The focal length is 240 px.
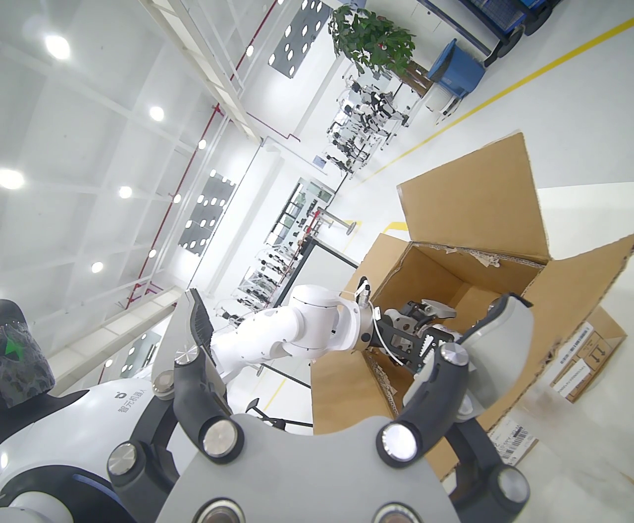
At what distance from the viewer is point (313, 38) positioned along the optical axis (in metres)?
4.383

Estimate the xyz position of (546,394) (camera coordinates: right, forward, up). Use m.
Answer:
(0.302, 0.284, -0.164)

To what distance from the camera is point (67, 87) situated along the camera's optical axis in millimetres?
2396

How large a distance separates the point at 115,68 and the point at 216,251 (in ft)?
11.904

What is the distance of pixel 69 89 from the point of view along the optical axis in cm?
242.2

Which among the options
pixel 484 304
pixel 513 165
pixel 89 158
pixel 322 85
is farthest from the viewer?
pixel 322 85

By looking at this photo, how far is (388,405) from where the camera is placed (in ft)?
1.019

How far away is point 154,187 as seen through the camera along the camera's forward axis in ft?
14.236

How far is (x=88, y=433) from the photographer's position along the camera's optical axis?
36.2 cm

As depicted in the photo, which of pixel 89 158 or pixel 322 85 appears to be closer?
pixel 89 158

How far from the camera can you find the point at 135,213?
4259 mm

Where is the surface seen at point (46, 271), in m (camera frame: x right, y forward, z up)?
(-3.696, 3.196, -0.081)

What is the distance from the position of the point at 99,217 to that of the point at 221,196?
7.613ft

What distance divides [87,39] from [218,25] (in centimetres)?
191.5

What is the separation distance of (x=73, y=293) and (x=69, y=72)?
127.18 inches

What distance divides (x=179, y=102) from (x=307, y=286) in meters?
4.998

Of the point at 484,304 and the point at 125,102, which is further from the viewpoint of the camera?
the point at 125,102

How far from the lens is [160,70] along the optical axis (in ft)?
10.714

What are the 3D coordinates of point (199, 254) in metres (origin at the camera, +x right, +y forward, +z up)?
(-2.613, 5.678, 0.220)

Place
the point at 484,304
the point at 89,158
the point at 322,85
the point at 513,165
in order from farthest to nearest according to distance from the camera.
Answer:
the point at 322,85
the point at 89,158
the point at 484,304
the point at 513,165

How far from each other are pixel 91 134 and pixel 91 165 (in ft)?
1.390

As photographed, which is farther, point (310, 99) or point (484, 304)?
point (310, 99)

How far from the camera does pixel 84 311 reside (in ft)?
13.394
